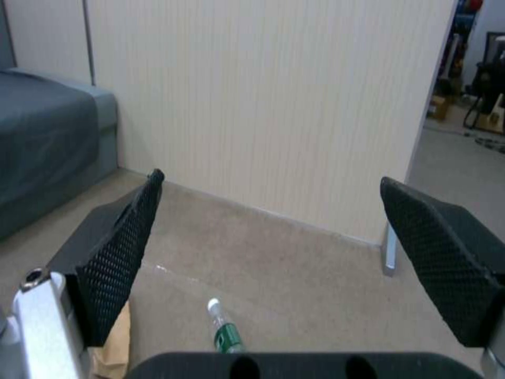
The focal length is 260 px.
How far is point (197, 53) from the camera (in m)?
1.005
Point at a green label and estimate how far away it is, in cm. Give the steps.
Location: (226, 337)
Edges: (214, 343), (237, 332)
Size in pixels = sqrt((237 - 214)^2 + (343 - 332)^2) = 25 px
Actual size ≈ 5.5 cm
Distance from the camera = focal length * actual size / size in pixels = 260 * 5.5 / 25 = 57.2 cm
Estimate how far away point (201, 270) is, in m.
0.811
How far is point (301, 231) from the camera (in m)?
1.034
